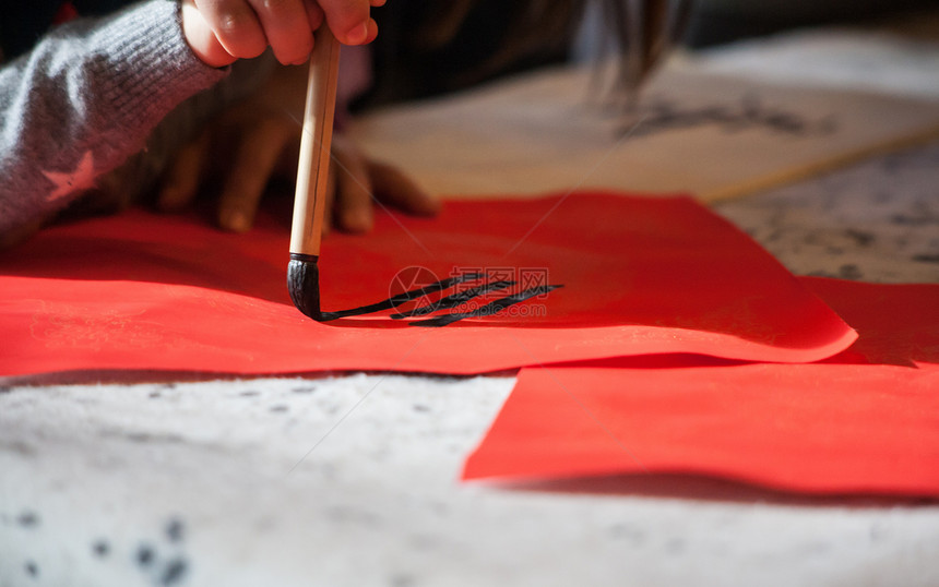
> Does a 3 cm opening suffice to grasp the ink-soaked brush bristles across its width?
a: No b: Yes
b
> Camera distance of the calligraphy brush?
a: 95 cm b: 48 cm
b
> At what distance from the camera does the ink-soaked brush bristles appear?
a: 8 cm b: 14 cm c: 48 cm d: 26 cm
c
